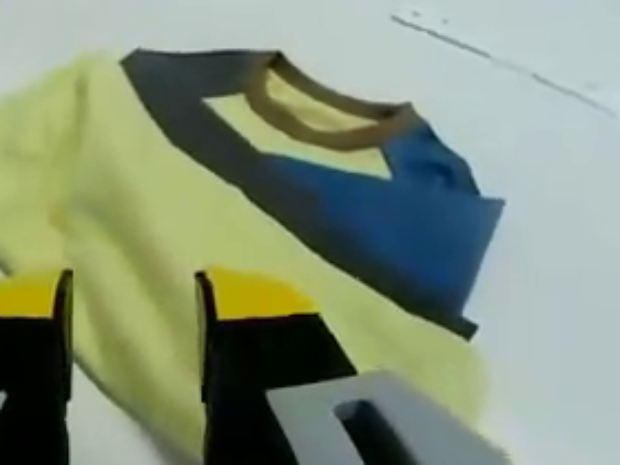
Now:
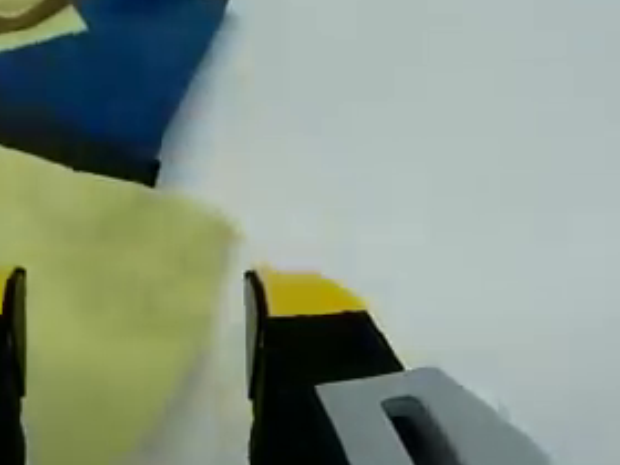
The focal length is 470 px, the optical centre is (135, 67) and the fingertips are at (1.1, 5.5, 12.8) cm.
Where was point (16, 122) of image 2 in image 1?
[337, 242]
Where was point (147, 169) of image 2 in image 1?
[463, 327]
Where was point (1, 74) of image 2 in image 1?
[310, 184]
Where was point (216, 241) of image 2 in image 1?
[478, 389]
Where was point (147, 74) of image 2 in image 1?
[450, 247]
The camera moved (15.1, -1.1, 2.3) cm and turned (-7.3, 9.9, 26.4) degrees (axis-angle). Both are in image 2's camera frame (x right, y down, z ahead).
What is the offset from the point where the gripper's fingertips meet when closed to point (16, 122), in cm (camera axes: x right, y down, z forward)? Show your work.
In image 1: (337, 242)
Lens distortion: too large to triangulate
Depth by eye ≈ 22.4 cm
Right of the camera ≈ -5.8 cm
Down from the camera ≈ 2.7 cm
From the fingertips = (right, down, depth) − fingertips = (-5.8, 2.7, 22.4) − (1.1, 5.5, 12.8) = (-6.9, -2.8, 9.6) cm
Between the fingers? no
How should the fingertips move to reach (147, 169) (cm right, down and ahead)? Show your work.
In image 1: (463, 327)
Lens distortion: too large to triangulate
Depth by eye ≈ 17.4 cm
Right of the camera = (x − centre x) × depth ÷ focal length = (147 − 135) × 17.4 ÷ 470 = 0.4 cm
Down from the camera = (y − centre y) × depth ÷ focal length = (169 − 67) × 17.4 ÷ 470 = 3.8 cm
From the fingertips = (right, down, depth) − fingertips = (0.4, 3.8, 17.4) − (1.1, 5.5, 12.8) = (-0.7, -1.7, 4.6) cm
Between the fingers? no
